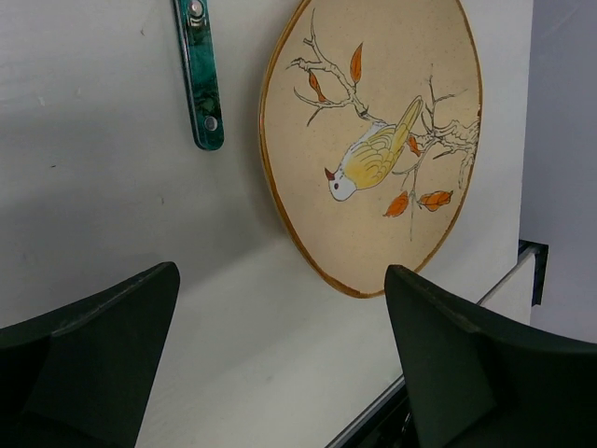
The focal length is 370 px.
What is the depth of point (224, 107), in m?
0.170
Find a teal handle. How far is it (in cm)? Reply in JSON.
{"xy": [193, 22], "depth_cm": 14.7}
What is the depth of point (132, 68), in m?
0.143
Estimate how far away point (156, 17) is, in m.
0.144
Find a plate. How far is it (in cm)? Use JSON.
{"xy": [369, 111], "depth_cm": 22.1}
